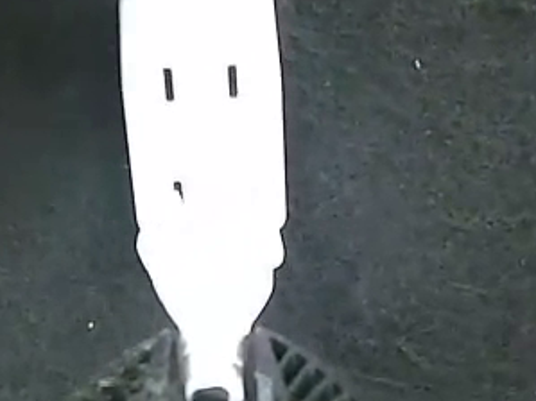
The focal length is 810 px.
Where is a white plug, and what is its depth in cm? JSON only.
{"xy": [201, 79], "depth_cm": 14.3}
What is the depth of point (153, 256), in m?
0.142
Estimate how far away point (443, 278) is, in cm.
19.3
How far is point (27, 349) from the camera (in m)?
0.196
